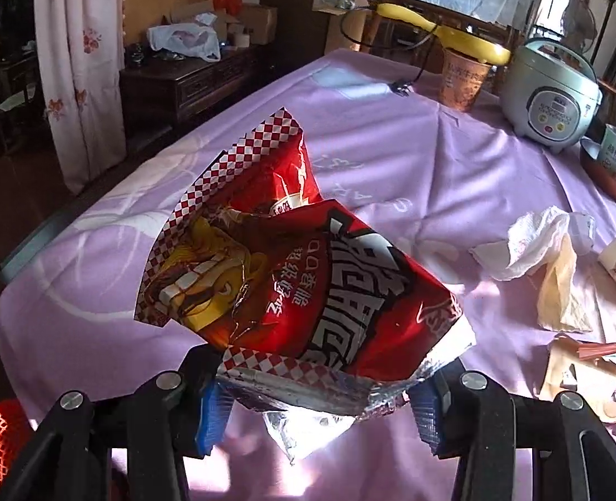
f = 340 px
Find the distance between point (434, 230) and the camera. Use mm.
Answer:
321
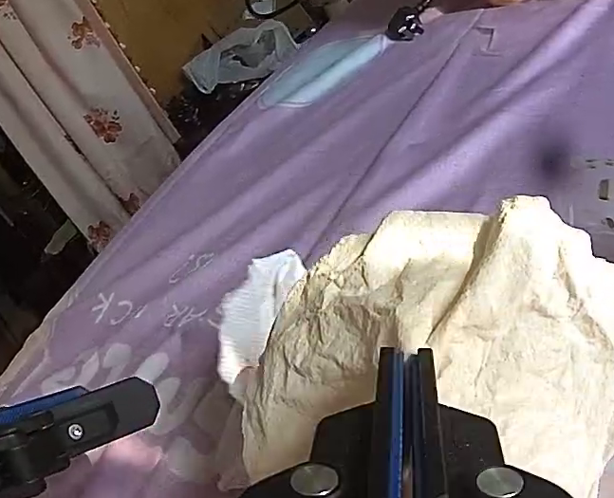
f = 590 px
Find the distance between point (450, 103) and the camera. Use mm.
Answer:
418
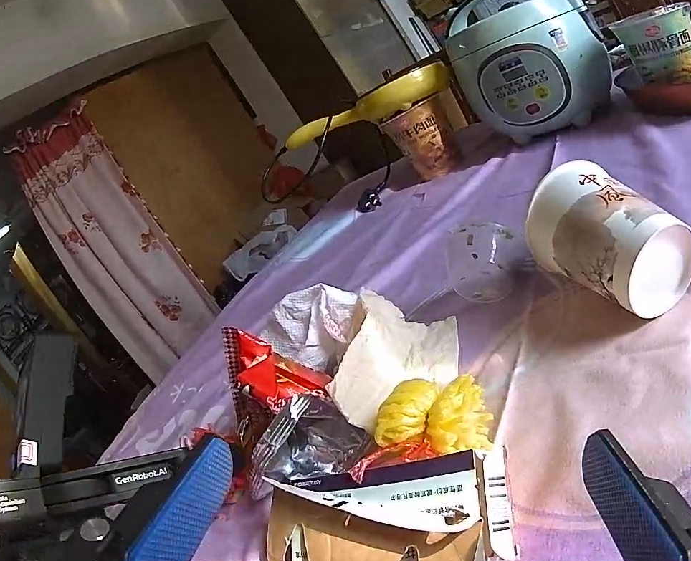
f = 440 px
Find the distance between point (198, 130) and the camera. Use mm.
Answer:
2349
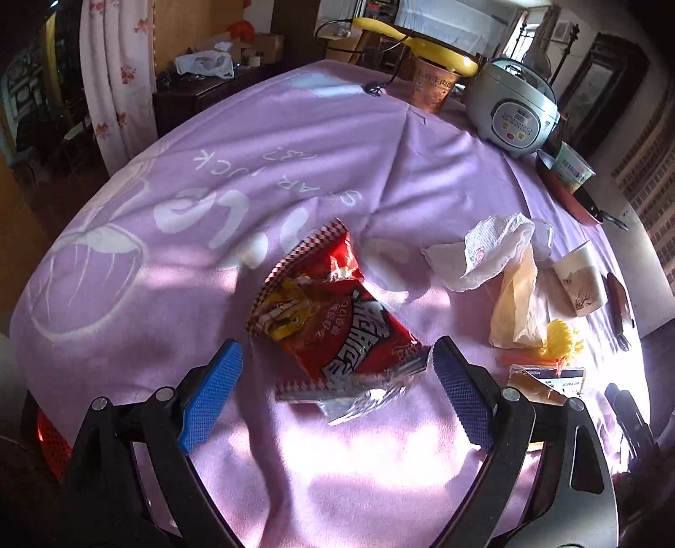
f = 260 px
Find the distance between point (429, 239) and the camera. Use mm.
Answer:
237
